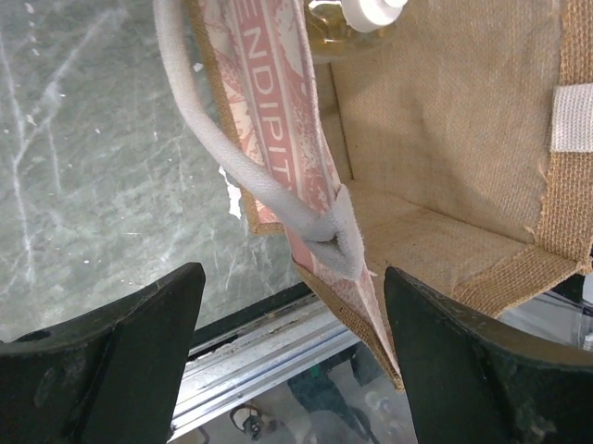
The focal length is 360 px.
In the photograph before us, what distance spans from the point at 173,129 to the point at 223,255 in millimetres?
138

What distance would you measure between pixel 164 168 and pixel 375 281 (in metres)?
0.222

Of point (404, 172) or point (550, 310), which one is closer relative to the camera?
point (404, 172)

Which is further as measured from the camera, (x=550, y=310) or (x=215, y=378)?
(x=550, y=310)

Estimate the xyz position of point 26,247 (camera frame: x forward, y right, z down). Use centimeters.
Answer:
(31.4, -23.6, 2.0)

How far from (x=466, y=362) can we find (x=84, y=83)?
342 millimetres

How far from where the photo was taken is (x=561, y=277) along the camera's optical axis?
0.703 ft

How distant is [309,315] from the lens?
45.5 centimetres

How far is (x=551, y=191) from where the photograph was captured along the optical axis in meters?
0.223

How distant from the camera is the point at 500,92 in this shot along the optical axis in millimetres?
228

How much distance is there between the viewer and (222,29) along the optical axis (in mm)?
322

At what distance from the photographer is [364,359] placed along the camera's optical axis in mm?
1062

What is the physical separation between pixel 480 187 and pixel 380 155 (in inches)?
4.59

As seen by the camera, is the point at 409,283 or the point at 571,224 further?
the point at 571,224

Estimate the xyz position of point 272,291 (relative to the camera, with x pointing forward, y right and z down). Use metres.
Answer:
(0.425, -0.027, 0.079)

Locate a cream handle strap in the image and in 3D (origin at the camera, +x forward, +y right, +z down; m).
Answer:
(251, 180), at (0.190, -0.023, -0.023)

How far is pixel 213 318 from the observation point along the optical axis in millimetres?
404

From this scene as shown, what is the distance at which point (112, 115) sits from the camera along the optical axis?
0.314 meters
